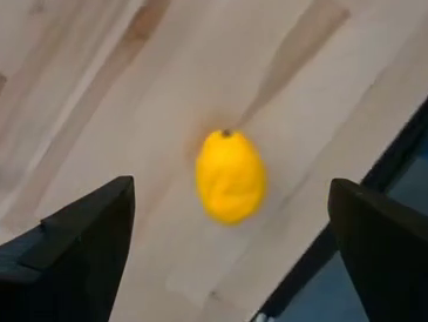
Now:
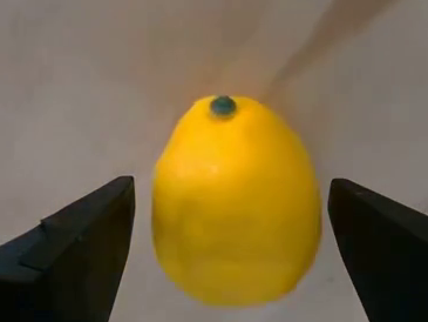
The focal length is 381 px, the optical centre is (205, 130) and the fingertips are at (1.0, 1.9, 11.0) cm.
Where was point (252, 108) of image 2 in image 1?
[235, 134]
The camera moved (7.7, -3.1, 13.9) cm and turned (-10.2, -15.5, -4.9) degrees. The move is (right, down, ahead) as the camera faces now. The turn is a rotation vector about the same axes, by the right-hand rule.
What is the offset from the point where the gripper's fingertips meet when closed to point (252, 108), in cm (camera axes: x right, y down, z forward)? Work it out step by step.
Same point in image 1: (235, 134)
Lens distortion: small
With the camera's turn undone = (235, 134) rotated by (10.2, 15.5, 4.9) degrees = (348, 71)
Shift in x = 348 - 252 = 96 px
Pixels from centre = 348 - 205 = 143 px
Depth = (focal length * move right - pixels from centre * move ahead) / shift = (381 * 7.7 - 143 * 13.9) / 96 = (2933.7 - 1987.7) / 96 = 946 / 96 = 9.9 cm
Right of the camera = (x - centre x) * depth / focal length = (252 - 205) * 9.9 / 381 = 1.2 cm
Down from the camera = (y - centre y) * depth / focal length = (108 - 130) * 9.9 / 381 = -0.6 cm
From the fingertips = (right, down, depth) - fingertips = (1.2, -0.6, 9.9) - (1.0, 1.9, 11.0) = (0.2, -2.5, -1.1) cm
Between the fingers? no
